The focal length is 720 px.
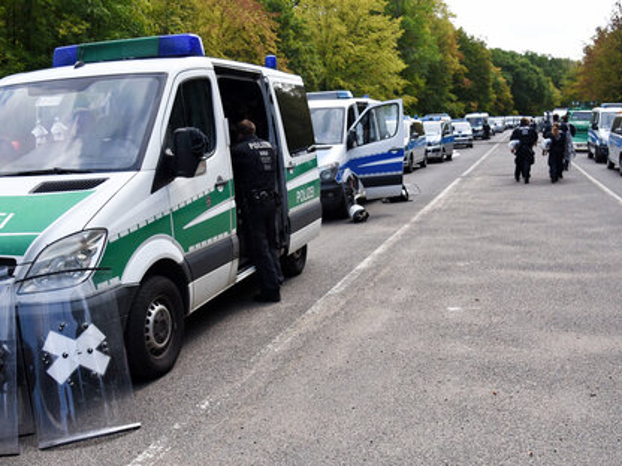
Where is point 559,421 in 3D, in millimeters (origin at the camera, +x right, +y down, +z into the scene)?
(1454, 1104, 4137)

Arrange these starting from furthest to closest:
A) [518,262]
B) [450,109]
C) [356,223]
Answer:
[450,109] → [356,223] → [518,262]

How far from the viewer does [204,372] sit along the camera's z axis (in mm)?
5264

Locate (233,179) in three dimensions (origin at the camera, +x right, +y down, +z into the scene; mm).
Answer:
(-708, -490, 6637)

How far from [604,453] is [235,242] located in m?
3.77

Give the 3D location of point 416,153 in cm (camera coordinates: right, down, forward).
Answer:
(386, -293, 2610)

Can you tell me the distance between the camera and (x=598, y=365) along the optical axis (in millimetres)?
5066

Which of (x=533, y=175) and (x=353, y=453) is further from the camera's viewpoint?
(x=533, y=175)

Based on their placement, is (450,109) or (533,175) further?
(450,109)

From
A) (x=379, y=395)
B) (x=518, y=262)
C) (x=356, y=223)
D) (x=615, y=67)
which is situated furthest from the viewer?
(x=615, y=67)

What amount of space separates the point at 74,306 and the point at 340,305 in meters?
3.26

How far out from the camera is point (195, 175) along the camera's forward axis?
5.59m

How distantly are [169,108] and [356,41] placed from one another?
41.8 metres

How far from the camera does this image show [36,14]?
1816 centimetres

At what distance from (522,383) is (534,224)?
7695mm

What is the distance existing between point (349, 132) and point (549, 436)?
977 centimetres

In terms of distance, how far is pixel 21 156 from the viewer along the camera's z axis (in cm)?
537

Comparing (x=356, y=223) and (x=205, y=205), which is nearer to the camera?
(x=205, y=205)

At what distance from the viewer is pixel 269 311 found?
22.8 ft

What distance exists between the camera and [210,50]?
2824 cm

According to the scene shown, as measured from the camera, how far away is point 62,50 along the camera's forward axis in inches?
253

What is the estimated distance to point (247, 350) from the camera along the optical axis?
573 centimetres

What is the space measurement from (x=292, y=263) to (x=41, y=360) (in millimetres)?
4488
